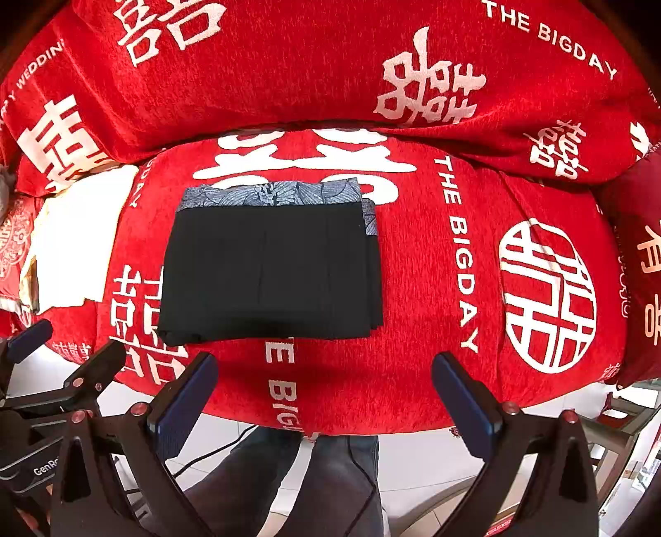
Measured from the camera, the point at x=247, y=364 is thirty-four centimetres away.
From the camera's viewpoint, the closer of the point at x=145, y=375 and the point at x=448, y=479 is the point at x=145, y=375.
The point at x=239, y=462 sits forty centimetres from the camera.
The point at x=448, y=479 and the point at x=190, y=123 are one hundred forty-one centimetres apart.
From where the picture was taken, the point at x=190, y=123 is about thirty-six centimetres away.
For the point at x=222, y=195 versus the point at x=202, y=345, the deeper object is the point at x=202, y=345.
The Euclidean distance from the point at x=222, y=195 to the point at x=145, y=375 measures thirty-five centimetres.
